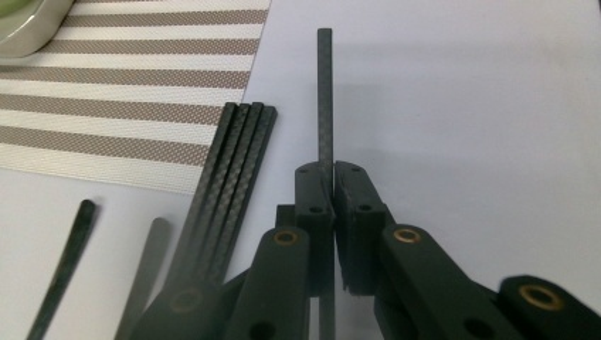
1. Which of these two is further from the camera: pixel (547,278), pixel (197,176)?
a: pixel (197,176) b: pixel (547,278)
a
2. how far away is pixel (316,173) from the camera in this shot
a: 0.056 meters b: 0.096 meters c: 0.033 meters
b
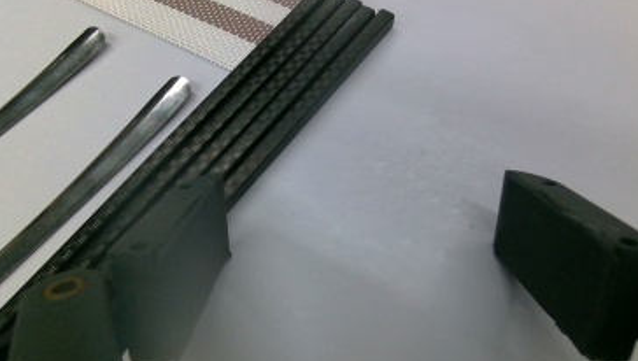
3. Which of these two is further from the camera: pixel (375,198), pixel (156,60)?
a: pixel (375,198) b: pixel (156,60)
b
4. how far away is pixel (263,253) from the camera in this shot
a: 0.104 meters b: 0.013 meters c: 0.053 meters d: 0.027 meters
a
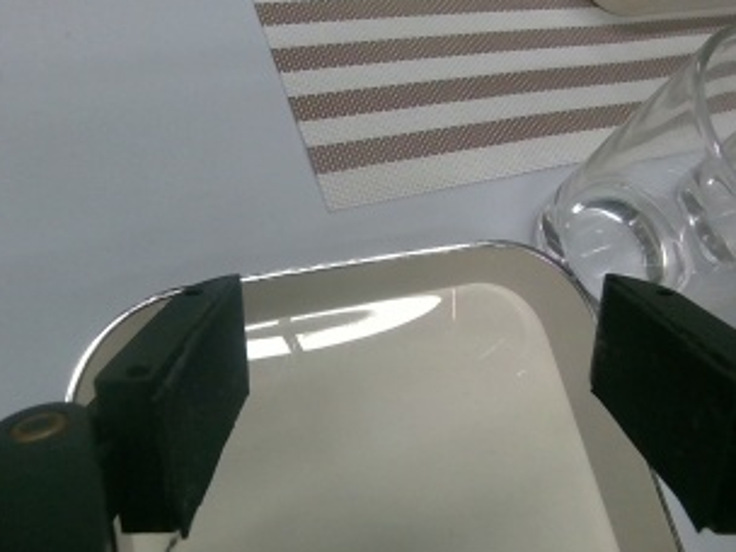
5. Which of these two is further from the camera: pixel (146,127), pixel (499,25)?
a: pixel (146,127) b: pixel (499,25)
b
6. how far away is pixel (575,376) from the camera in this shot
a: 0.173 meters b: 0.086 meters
a
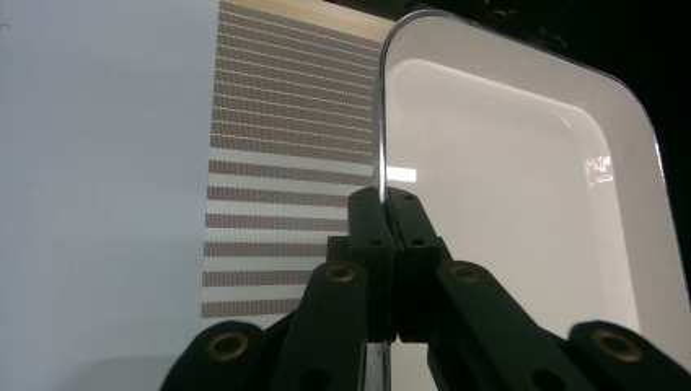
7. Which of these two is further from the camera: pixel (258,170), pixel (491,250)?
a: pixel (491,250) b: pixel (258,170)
b
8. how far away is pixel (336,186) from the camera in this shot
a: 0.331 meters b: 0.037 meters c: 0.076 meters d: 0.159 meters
a
